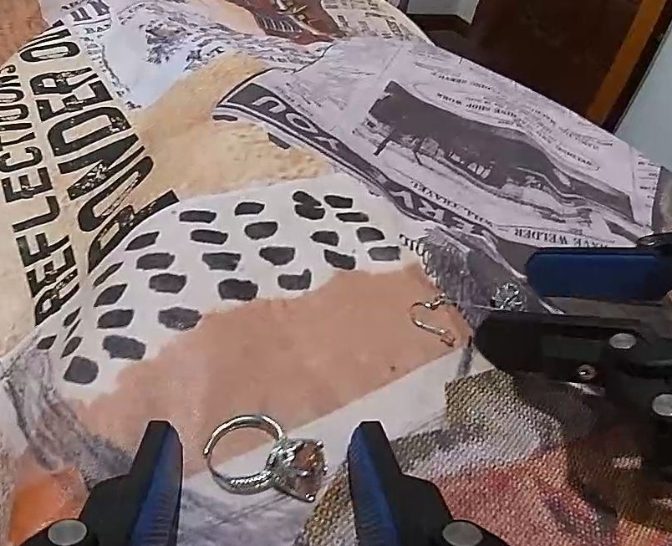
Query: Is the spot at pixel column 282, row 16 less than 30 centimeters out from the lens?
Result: nope
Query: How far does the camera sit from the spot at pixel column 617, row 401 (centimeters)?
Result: 11.2 centimeters
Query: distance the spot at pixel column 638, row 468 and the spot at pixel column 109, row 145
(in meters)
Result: 0.252 meters
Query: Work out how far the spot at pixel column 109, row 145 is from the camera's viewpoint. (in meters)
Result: 0.227 meters
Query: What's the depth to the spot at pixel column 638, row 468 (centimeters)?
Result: 12.2 centimeters
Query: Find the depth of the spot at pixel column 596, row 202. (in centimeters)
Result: 26.3 centimeters
